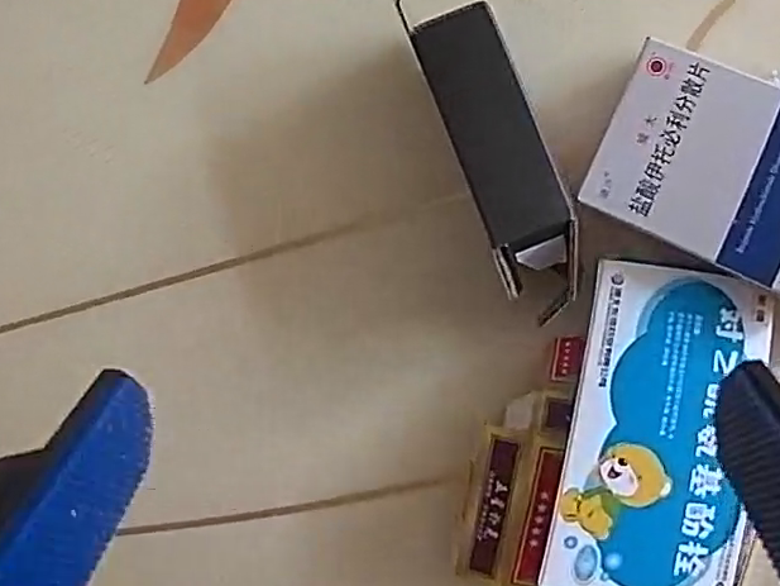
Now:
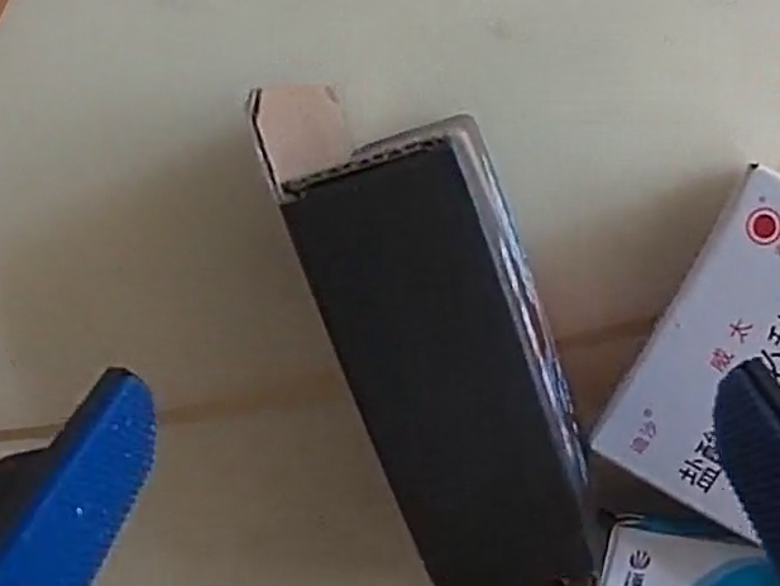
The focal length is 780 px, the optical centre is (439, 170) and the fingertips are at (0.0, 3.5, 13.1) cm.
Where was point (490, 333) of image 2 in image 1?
[512, 94]
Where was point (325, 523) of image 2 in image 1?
[428, 296]
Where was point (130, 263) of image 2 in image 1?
[308, 140]
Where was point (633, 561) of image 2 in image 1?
[614, 279]
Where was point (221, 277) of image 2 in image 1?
[364, 140]
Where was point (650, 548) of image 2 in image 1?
[623, 271]
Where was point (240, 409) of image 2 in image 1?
[371, 225]
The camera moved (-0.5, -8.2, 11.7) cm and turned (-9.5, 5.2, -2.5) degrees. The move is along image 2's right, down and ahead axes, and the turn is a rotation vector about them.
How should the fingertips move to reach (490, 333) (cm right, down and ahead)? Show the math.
In image 1: (512, 94)
Lens distortion: small
Without the rotation = (512, 94) rotated by (9.5, -5.2, 2.5) degrees = (448, -37)
Shift in y = -37 - 333 = -370 px
Pixels from centre = -37 - 170 = -207 px
Depth = (focal length * move down - pixels from centre * move ahead) / shift = (780 * (-8.2) - (-207) * 11.7) / (-370) = (-6396 - (-2421.9)) / (-370) = -3974.1 / (-370) = 10.7 cm
Right of the camera = (x - centre x) * depth / focal length = (490 - 439) * 10.7 / 780 = 0.7 cm
Down from the camera = (y - centre y) * depth / focal length = (333 - 170) * 10.7 / 780 = 2.2 cm
Offset = (right, down, depth) - fingertips = (0.7, 2.2, 10.7) - (0.0, 3.5, 13.1) = (0.7, -1.3, -2.4) cm
Is that point where the fingertips would close? maybe
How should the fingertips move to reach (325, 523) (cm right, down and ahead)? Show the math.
In image 1: (428, 296)
Lens distortion: too large to triangulate
Depth ~ 16.3 cm
Right of the camera ~ -2.6 cm
Down from the camera ~ 8.0 cm
Offset = (right, down, depth) - fingertips = (-2.6, 8.0, 16.3) - (0.0, 3.5, 13.1) = (-2.6, 4.5, 3.2) cm
Is that point where the fingertips would close? no
